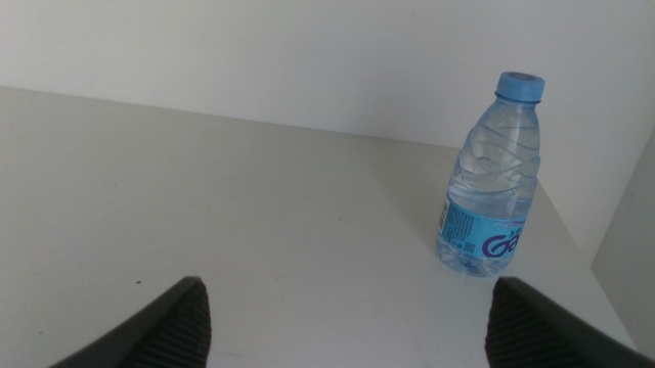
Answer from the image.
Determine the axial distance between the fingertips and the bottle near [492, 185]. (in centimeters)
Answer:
About 22.6 cm
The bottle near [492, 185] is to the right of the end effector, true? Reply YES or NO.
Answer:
YES
